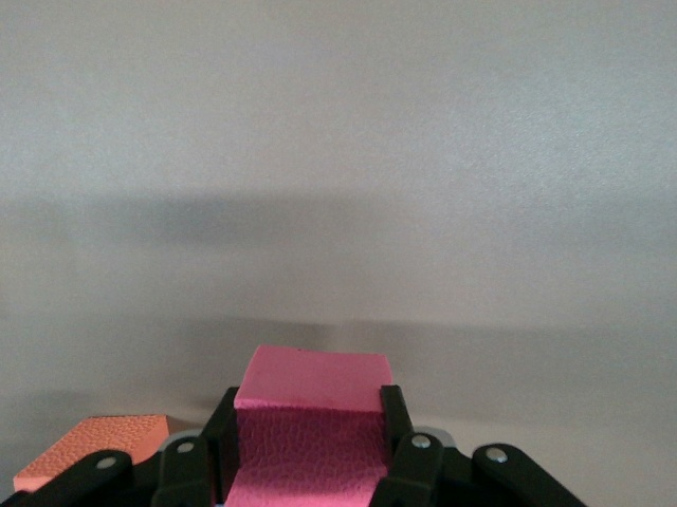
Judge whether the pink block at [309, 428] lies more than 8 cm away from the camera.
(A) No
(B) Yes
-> (B)
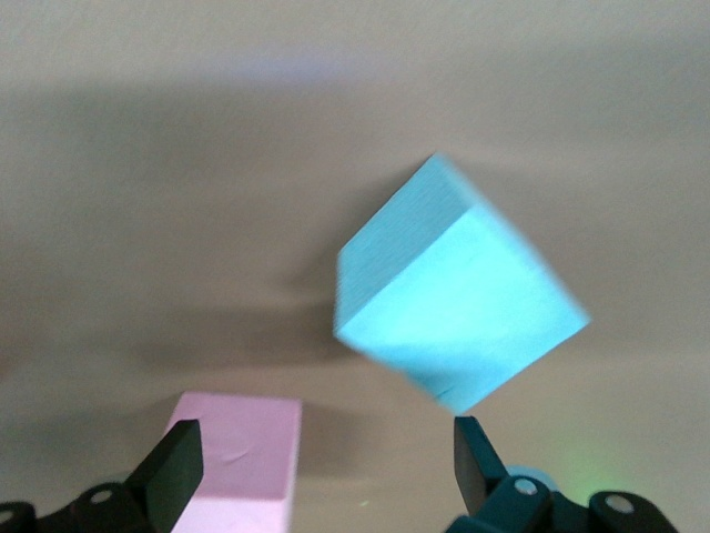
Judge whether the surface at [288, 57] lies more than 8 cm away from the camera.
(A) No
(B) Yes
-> (B)
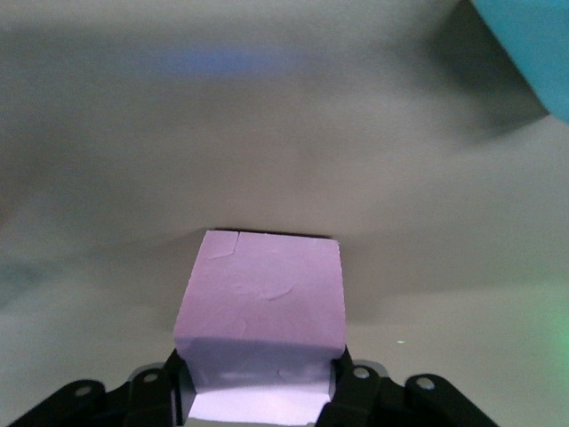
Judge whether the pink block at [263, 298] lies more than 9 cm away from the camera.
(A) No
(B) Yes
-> (B)
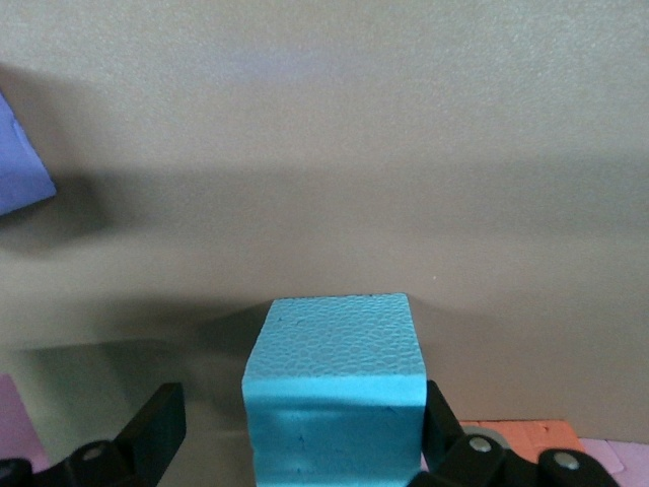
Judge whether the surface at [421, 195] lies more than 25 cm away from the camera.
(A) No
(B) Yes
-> (A)
